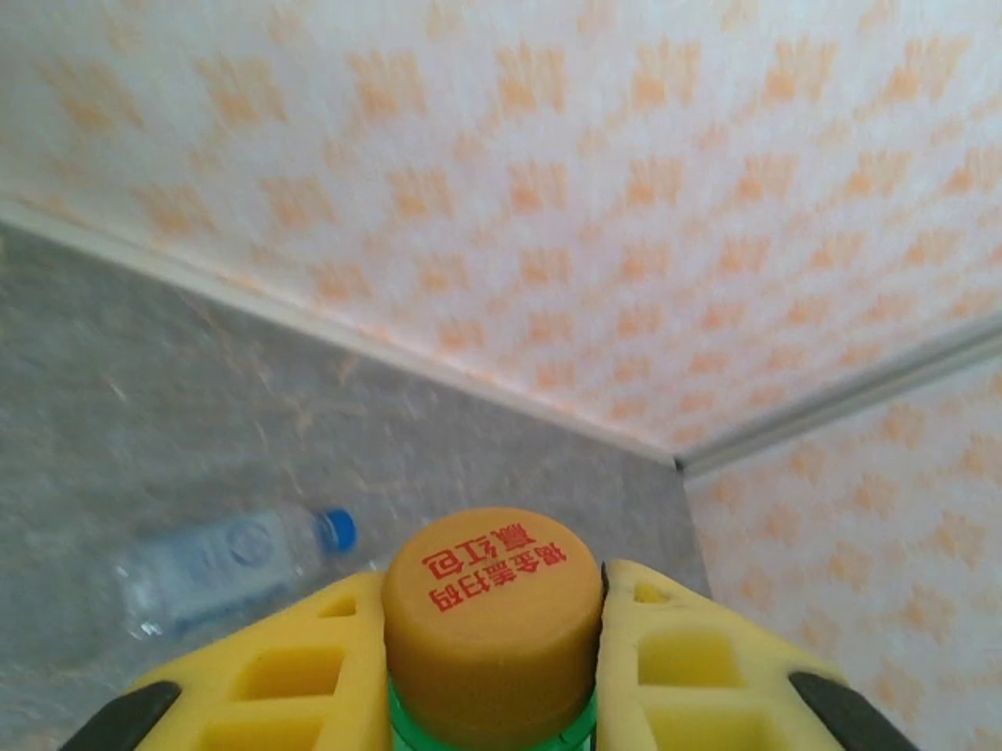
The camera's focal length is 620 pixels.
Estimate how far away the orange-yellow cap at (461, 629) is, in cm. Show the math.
Real size ≈ 2.6 cm
Endpoints: (385, 629), (600, 629)
Size in the image = 600 − 385 = 215 px
Depth = focal length × real size / size in the image = 620 × 2.6 / 215 = 7.5 cm
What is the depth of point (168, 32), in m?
0.365
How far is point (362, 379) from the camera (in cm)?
57.4
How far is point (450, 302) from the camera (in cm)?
60.2
